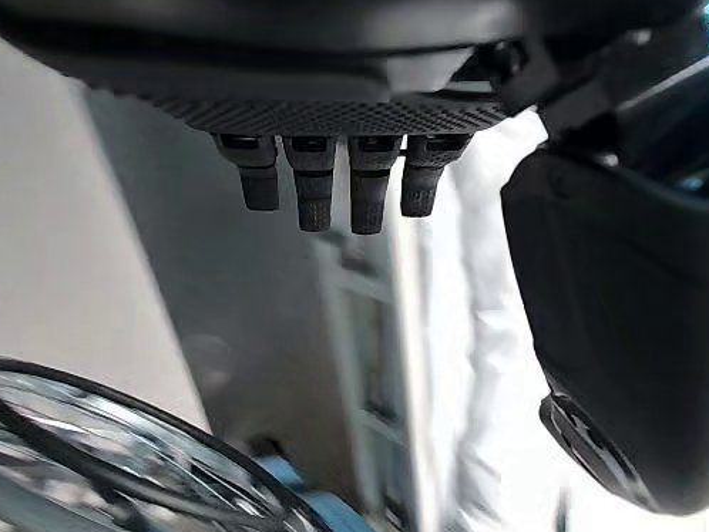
depth from camera for pixel (506, 101)
(1) 9.6 centimeters
(2) 6.5 centimeters
(3) 3.0 centimeters
(4) 4.4 centimeters
=> (2)
Tell me the distance from the viewpoint to pixel (578, 273).
(1) 6.7 centimeters
(2) 10.6 centimeters
(3) 4.3 centimeters
=> (1)
distance from camera to pixel (581, 32)?
(1) 10.6 centimeters
(2) 2.7 centimeters
(3) 5.3 centimeters
=> (3)
Of the two, pixel (379, 182) and pixel (685, 169), which is closest to the camera?
(1) pixel (379, 182)
(2) pixel (685, 169)
=> (2)
In the actual world, pixel (434, 236) is how far from pixel (704, 460)?
(1) 39.6 centimeters
(2) 77.1 centimeters
=> (1)
Could you estimate how far pixel (704, 460) is from the camera?
(1) 2.0 centimeters
(2) 6.4 centimeters
(3) 1.1 centimeters
(4) 3.6 centimeters
=> (2)
